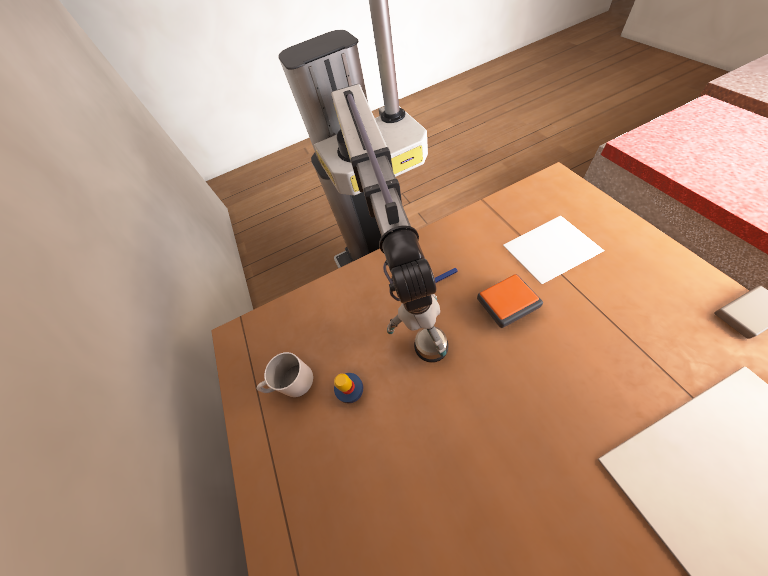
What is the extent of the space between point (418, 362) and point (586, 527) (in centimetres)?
44.5

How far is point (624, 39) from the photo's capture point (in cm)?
305.3

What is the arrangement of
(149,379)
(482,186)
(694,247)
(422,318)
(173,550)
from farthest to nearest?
(482,186) > (694,247) > (149,379) > (173,550) > (422,318)

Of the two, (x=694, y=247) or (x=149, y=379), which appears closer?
(x=149, y=379)

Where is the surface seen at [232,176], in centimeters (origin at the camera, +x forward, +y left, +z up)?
(286.4, 147.2, 108.3)

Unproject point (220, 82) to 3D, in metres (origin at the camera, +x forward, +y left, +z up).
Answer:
(2.386, 1.324, 1.664)

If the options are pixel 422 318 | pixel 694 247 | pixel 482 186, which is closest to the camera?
pixel 422 318

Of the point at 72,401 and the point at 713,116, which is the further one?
the point at 713,116

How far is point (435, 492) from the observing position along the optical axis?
24.48 inches

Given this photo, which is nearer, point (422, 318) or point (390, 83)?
point (422, 318)

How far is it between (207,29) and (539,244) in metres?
2.762

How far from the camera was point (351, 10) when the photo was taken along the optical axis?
241.2cm

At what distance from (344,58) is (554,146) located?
7.041 feet

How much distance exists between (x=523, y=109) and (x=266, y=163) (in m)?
2.471

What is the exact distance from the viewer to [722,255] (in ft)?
4.309

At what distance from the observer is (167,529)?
694 mm

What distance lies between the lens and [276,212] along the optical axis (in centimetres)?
248.4

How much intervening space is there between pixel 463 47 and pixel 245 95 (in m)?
2.220

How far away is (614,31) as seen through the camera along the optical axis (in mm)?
3169

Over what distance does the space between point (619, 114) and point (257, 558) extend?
3517 millimetres

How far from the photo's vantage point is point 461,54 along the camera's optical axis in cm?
306.8

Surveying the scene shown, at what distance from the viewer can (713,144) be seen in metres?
1.390

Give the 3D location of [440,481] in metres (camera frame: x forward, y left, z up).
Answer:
(0.630, -0.121, -0.414)
